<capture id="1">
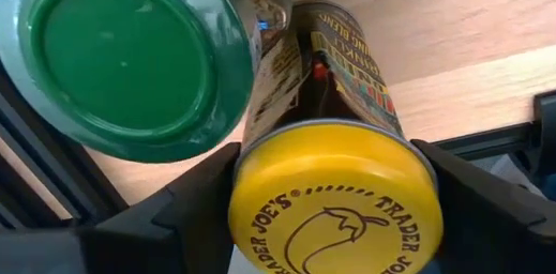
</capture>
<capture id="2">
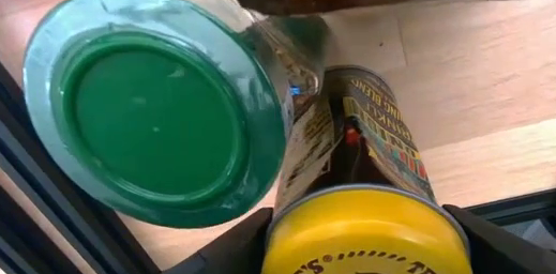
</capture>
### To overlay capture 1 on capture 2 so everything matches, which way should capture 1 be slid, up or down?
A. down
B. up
A.

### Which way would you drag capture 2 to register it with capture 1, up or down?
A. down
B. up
B.

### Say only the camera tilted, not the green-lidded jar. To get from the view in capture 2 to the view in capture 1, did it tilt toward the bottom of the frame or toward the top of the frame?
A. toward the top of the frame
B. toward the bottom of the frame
B.

